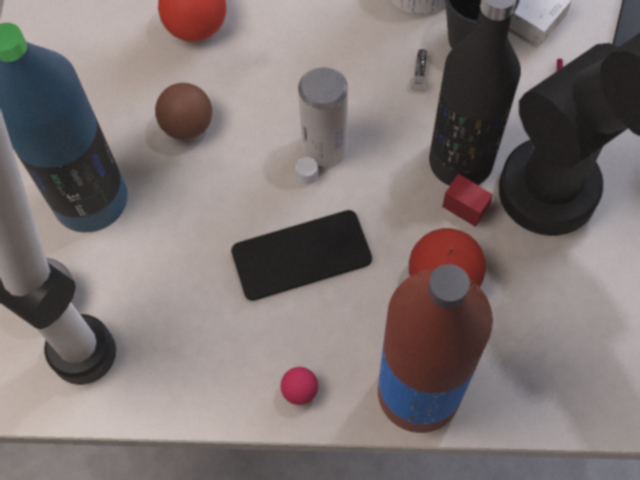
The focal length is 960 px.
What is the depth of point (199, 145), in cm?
114.2
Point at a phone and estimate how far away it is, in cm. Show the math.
Location: (301, 255)
Endpoints: (238, 273), (364, 235)
Span in pixels = √((364 − 238)² + (273 − 235)²) = 132 px
Physical span ≈ 14.6 cm
Depth = focal length × physical span ÷ span in pixels = 960 × 14.6 ÷ 132 = 106.2 cm
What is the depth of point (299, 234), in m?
1.082
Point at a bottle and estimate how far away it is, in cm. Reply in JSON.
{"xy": [58, 134], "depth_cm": 91.1}
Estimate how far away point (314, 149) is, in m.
1.090
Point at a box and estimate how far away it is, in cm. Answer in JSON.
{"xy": [538, 18], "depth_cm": 117.0}
